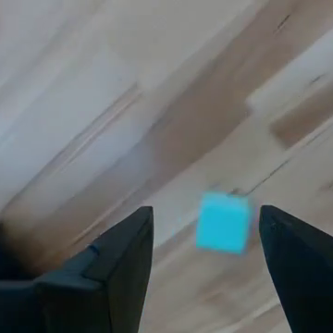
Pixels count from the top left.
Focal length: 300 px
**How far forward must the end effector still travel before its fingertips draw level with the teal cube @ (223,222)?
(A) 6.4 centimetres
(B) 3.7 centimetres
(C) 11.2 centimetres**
A

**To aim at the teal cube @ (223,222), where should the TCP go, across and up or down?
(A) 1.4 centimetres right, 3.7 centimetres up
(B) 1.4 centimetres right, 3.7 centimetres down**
B

